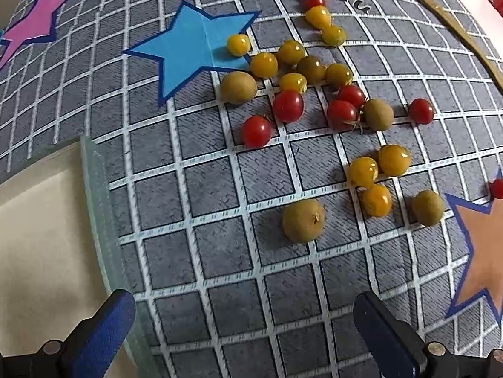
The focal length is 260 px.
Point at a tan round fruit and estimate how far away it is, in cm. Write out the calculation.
Location: (305, 216)
Edge pixels: (282, 220), (325, 220)
Apparent span = 325 − 282 = 43 px
Real span ≈ 2.6 cm
Distance = focal length × real span ÷ apparent span = 260 × 2.6 ÷ 43 = 15.7 cm
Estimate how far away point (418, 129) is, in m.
0.18
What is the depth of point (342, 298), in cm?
16.6
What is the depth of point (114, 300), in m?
0.10
